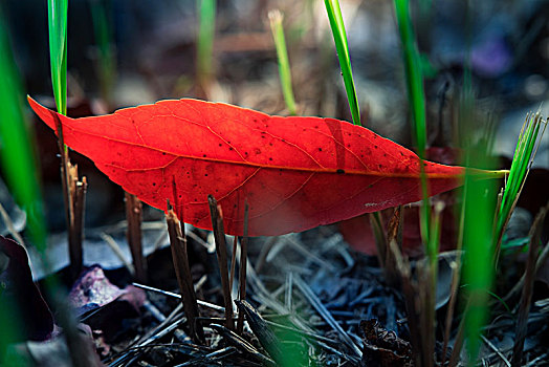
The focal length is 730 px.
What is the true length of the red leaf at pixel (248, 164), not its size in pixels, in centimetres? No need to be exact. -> 8 centimetres
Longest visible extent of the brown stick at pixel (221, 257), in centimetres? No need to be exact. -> 2 centimetres
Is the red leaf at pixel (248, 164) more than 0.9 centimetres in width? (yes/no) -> Yes
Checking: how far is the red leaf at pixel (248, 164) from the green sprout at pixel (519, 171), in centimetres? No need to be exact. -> 4 centimetres
